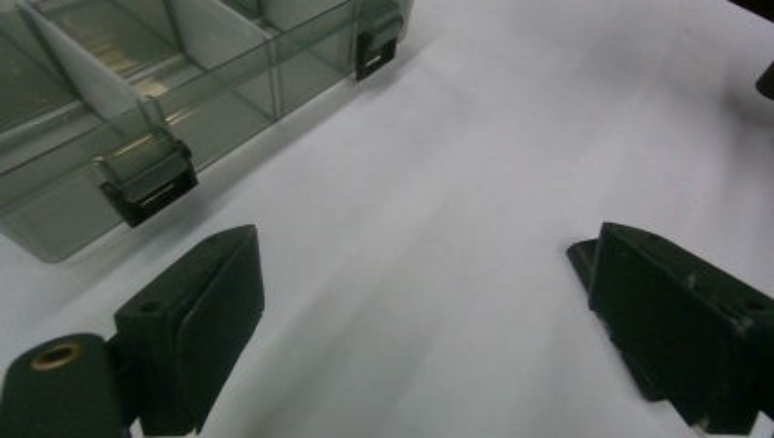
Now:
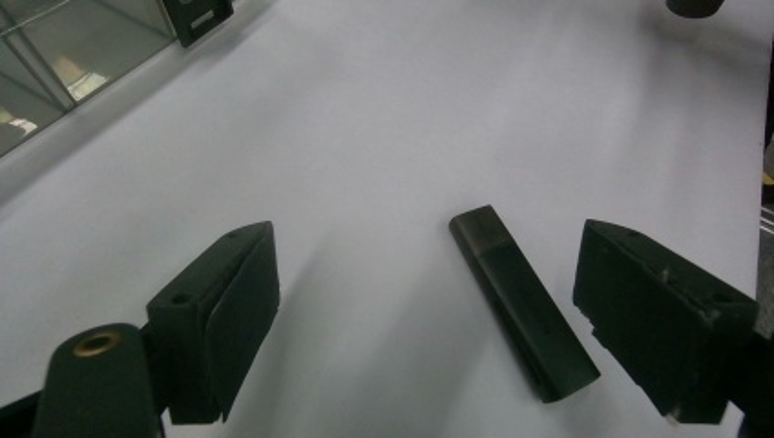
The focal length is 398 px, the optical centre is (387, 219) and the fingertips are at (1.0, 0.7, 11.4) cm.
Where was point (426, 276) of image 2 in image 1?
[548, 288]
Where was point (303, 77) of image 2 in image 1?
[445, 115]
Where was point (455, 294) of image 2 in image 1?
[569, 307]
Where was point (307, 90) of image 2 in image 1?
[448, 126]
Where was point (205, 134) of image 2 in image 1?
[373, 151]
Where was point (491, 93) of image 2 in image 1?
[596, 147]
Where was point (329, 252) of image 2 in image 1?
[462, 263]
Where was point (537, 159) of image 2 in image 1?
[637, 207]
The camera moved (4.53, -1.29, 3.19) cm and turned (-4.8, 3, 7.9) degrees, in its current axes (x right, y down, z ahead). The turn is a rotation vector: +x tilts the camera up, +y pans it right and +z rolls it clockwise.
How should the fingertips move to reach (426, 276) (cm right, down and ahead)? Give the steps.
Match in image 1: (548, 288)
Lens distortion: small
With the camera's turn undone = (548, 288) rotated by (4.8, -3, -7.9) degrees = (528, 233)
Shift in x = 528 − 426 = 102 px
Pixels from centre = 528 − 387 = 141 px
Depth = (focal length × move right − pixels from centre × move ahead) / shift = (398 × 4.53 − 141 × 3.19) / 102 = (1802.94 − 449.79) / 102 = 1353.15 / 102 = 13.3 cm
Right of the camera = (x − centre x) × depth / focal length = (426 − 387) × 13.3 / 398 = 1.3 cm
Down from the camera = (y − centre y) × depth / focal length = (276 − 219) × 13.3 / 398 = 1.9 cm
Offset = (right, down, depth) − fingertips = (1.3, 1.9, 13.3) − (1.0, 0.7, 11.4) = (0.3, 1.2, 1.9) cm
Between the fingers? maybe
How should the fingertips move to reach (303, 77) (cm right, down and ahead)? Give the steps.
Match in image 1: (445, 115)
Lens distortion: small
With the camera's turn undone = (445, 115) rotated by (4.8, -3, -7.9) degrees = (408, 73)
Shift in x = 408 − 303 = 105 px
Pixels from centre = 408 − 387 = 21 px
Depth = (focal length × move right − pixels from centre × move ahead) / shift = (398 × 4.53 − 21 × 3.19) / 105 = (1802.94 − 66.99) / 105 = 1735.95 / 105 = 16.5 cm
Right of the camera = (x − centre x) × depth / focal length = (303 − 387) × 16.5 / 398 = -3.5 cm
Down from the camera = (y − centre y) × depth / focal length = (77 − 219) × 16.5 / 398 = -5.9 cm
Offset = (right, down, depth) − fingertips = (-3.5, -5.9, 16.5) − (1.0, 0.7, 11.4) = (-4.5, -6.6, 5.1) cm
Between the fingers? no
